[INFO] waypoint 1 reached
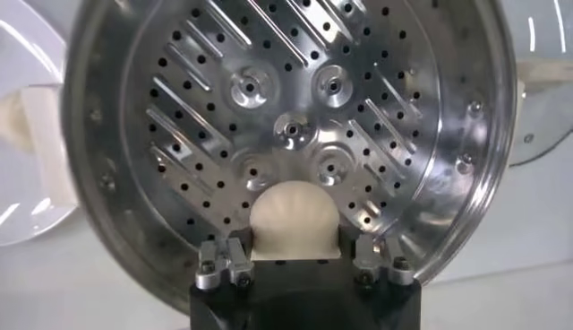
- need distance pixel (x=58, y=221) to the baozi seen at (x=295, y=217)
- 32.6 cm.
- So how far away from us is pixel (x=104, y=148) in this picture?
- 20.3 cm.
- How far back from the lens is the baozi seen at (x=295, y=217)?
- 23.1 cm.
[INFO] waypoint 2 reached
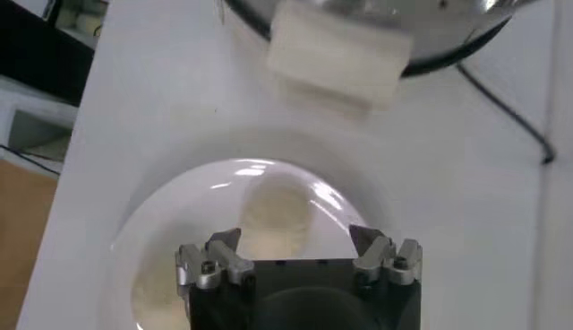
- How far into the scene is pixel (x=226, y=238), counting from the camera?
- 19.7 cm.
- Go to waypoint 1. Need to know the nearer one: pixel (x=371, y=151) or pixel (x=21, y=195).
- Pixel (x=371, y=151).
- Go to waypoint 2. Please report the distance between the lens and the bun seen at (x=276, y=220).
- 33.4 cm.
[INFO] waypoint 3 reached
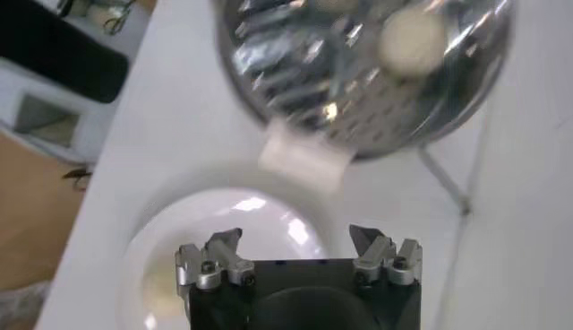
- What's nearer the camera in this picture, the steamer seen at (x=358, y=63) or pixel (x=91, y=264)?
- The steamer seen at (x=358, y=63).
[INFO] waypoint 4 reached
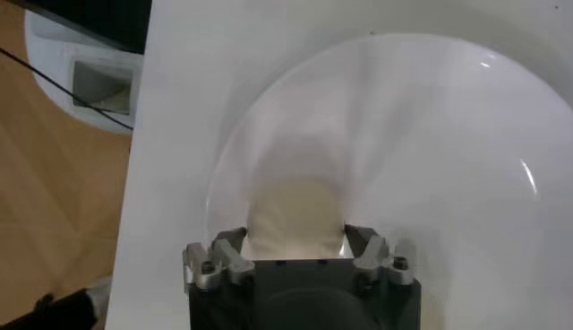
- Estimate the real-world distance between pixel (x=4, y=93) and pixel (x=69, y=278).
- 72.5 cm.
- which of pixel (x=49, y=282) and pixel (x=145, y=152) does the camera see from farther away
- Pixel (x=49, y=282).
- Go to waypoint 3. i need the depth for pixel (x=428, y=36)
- 31.5 cm.
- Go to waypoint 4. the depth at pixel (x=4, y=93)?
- 108.7 cm.
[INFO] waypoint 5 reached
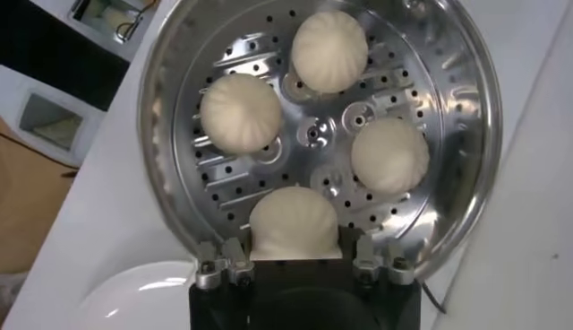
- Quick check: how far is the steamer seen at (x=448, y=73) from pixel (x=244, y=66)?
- 19.9 cm.
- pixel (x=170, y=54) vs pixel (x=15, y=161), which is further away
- Pixel (x=15, y=161).
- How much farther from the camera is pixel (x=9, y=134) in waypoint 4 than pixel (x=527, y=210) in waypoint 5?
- 62.0 cm.
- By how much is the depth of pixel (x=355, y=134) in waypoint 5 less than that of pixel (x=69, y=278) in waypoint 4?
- 77.6 cm.
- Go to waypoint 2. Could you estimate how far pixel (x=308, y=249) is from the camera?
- 34.6 cm.
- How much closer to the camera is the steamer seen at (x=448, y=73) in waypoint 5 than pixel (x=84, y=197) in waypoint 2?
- 6.2 cm.
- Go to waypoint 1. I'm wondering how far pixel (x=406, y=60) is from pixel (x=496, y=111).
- 8.1 cm.
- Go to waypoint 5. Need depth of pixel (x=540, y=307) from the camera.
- 35.1 cm.
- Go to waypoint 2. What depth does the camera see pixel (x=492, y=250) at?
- 37.3 cm.
